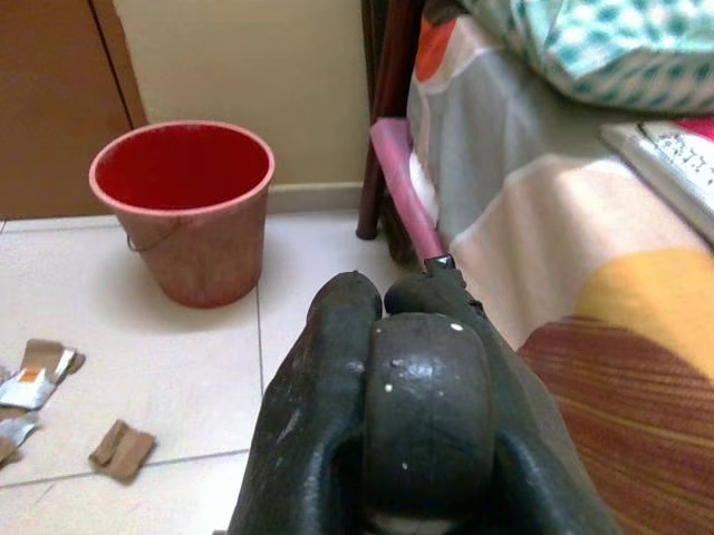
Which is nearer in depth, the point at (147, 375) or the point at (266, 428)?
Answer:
point at (266, 428)
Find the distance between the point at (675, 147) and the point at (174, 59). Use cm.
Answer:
78.2
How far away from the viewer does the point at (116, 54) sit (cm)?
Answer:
80.2
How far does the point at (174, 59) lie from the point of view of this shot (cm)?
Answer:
82.1
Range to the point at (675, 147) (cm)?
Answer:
40.0
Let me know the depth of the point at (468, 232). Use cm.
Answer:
53.9
